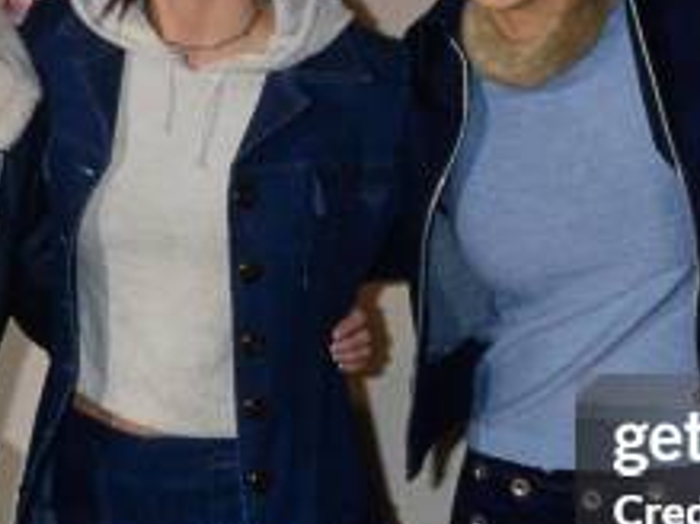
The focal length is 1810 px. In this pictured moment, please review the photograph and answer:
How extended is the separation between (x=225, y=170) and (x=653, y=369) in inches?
23.6

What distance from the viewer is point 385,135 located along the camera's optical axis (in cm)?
241

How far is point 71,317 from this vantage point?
93.4 inches

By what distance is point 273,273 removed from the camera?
2.31 meters

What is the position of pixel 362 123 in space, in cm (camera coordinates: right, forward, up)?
(2, 239, 18)

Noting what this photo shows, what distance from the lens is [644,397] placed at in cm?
223

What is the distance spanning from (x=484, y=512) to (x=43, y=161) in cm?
74

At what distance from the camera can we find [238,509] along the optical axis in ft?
7.52

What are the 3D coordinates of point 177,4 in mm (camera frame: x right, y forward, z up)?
(-229, 2406, 342)

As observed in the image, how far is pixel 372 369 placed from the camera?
9.16 ft

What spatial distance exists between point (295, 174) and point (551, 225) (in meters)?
0.34

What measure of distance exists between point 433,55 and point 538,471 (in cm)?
57

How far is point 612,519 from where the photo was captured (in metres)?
2.21

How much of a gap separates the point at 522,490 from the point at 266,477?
0.32 m

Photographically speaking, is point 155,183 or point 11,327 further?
point 11,327

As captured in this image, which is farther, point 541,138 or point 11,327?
point 11,327

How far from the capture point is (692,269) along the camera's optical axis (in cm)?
224

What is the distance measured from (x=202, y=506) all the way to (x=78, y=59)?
0.62 metres

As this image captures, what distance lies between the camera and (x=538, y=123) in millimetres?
2288

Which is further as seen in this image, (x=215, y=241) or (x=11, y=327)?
(x=11, y=327)

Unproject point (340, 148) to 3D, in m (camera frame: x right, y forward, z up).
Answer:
(-0.01, 2.37, 0.15)
